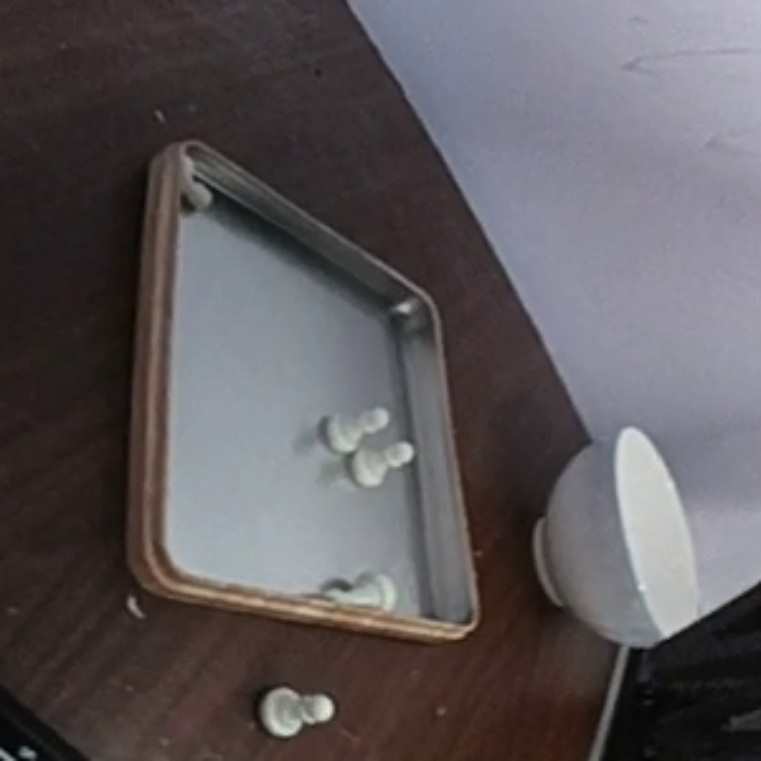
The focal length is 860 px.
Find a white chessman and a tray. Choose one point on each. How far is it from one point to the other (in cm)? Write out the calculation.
White chessman: pixel (371, 465), depth ≈ 34.2 cm
Tray: pixel (275, 328), depth ≈ 33.2 cm
Offset in the image plane ≈ 6.6 cm
Depth offset = 34.2 − 33.2 = 1.0 cm
Total distance = √(offset in the image plane² + depth offset²) = √(6.6² + 1.0²) = 6.7 cm
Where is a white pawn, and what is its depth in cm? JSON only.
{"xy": [285, 708], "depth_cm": 27.4}
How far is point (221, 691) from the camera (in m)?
0.261
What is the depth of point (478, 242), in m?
0.518
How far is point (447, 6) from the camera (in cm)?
52.5
